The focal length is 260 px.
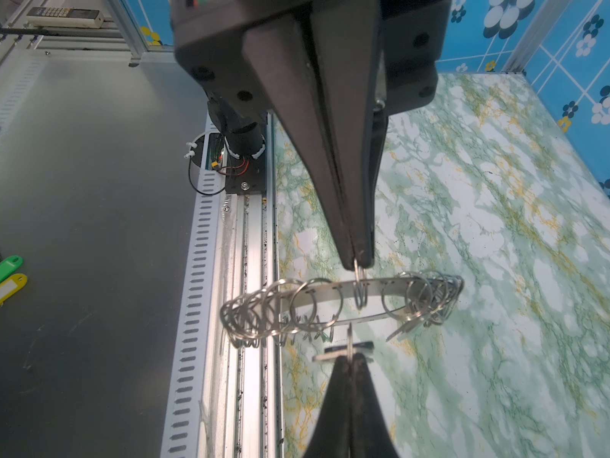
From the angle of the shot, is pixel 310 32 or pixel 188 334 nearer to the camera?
pixel 310 32

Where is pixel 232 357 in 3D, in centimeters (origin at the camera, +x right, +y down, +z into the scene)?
(-9.2, 16.2, 37.0)

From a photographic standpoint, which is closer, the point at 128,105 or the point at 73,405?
the point at 73,405

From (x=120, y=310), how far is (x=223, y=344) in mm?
149

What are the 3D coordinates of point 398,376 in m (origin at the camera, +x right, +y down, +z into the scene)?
(0.132, 0.192, 0.345)

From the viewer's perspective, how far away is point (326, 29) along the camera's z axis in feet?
0.26

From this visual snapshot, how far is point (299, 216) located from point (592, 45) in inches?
30.39

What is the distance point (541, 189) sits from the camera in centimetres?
46.6

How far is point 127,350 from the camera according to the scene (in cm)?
38.0

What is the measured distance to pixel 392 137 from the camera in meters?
0.54

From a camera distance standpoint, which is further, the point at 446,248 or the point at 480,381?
the point at 446,248

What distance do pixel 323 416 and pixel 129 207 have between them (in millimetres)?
506

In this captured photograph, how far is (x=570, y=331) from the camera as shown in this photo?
350mm

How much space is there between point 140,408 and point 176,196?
0.29 m

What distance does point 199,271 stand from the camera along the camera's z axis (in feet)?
1.38

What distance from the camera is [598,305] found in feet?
1.19

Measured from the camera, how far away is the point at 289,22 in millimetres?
84
